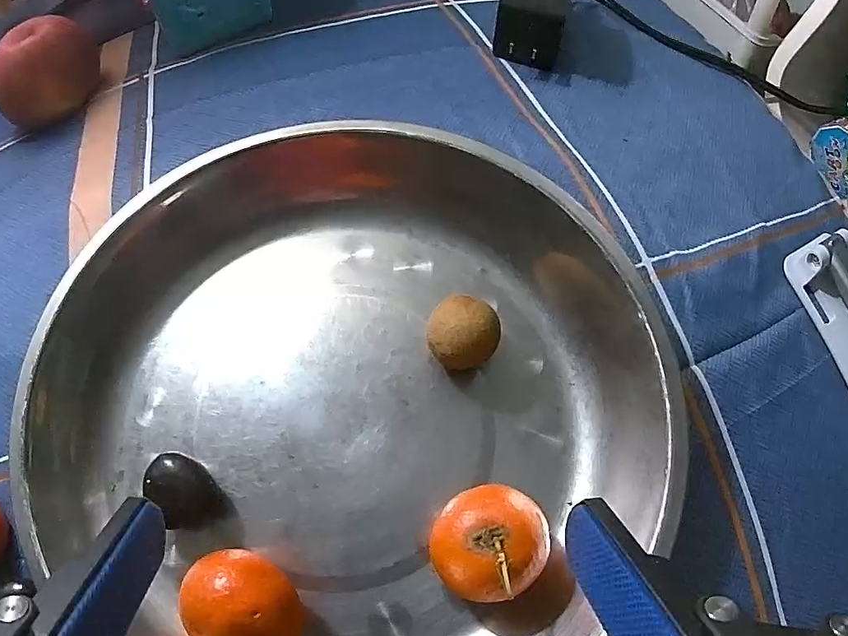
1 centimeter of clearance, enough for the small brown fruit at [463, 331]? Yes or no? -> No.
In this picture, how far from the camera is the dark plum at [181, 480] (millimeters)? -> Approx. 153 millimeters.
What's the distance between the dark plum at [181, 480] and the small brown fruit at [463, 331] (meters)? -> Approx. 0.103 meters.
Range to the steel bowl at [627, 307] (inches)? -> Approx. 5.9 inches.
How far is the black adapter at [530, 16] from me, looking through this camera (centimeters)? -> Approx. 20.5 centimeters.
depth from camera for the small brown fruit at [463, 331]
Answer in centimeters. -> Approx. 16.0 centimeters.
